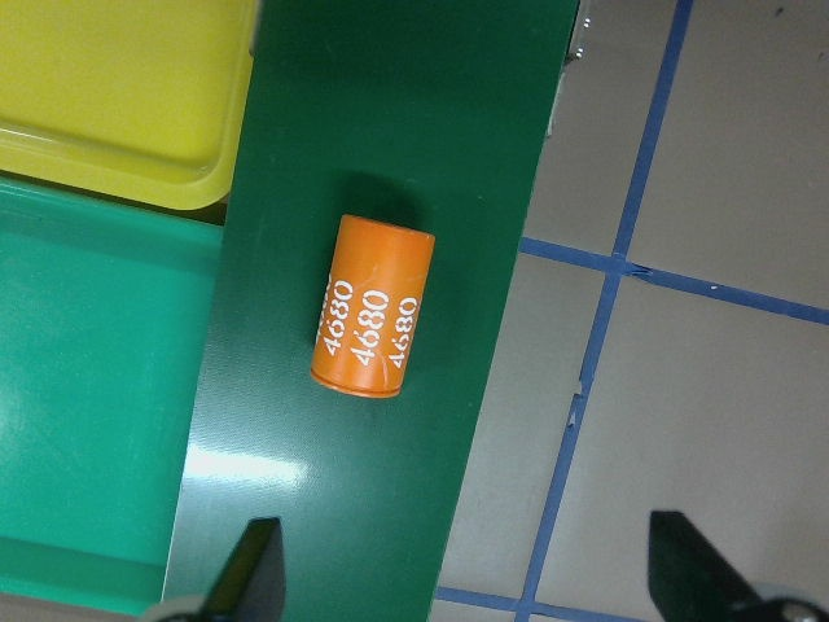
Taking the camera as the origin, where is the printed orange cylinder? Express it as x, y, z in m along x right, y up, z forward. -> [-0.016, 0.022, 0.269]
